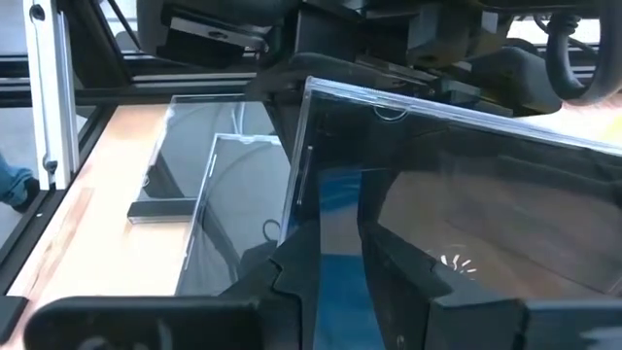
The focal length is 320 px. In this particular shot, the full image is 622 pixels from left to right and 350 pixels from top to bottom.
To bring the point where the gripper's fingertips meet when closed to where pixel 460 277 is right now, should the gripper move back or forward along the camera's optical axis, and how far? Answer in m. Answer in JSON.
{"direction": "back", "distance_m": 0.044}

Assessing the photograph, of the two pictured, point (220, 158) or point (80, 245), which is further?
point (220, 158)

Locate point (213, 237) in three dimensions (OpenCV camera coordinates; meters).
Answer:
(-0.067, 0.041, 0.214)

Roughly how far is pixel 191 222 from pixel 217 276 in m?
0.047

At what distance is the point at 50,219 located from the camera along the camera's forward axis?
22.4 centimetres

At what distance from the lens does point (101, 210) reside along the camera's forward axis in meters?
0.229

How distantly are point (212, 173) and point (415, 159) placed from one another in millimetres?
188

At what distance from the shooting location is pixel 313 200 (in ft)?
0.338

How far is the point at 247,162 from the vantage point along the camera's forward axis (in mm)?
261

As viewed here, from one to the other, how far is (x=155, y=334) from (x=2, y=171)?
0.299 metres

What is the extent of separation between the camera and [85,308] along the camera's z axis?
0.111 ft

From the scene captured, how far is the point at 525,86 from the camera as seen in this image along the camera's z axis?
0.479ft

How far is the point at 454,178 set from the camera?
10.4cm

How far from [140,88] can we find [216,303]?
0.333 meters

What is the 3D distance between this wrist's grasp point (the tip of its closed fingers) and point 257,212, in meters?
0.131

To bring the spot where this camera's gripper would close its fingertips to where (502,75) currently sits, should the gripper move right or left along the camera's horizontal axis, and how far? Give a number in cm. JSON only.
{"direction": "right", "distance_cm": 8.0}

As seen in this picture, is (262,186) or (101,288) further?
(262,186)

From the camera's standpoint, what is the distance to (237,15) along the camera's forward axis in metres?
0.102

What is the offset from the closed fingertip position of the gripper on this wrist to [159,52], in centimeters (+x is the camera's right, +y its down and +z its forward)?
(-6.7, -6.5, 0.8)

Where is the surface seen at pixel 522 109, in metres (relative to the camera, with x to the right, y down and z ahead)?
(0.101, -0.033, 0.150)

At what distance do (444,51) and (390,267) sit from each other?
7.6cm

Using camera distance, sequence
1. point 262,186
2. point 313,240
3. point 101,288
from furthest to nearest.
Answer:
point 262,186 → point 101,288 → point 313,240

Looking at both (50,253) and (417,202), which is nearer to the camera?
(417,202)

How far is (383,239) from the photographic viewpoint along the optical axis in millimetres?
87

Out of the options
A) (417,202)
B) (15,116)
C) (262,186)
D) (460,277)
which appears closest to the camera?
(460,277)

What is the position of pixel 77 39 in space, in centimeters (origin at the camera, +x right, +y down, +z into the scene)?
(-19.8, -11.6, 26.3)

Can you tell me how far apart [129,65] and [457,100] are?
0.313 metres
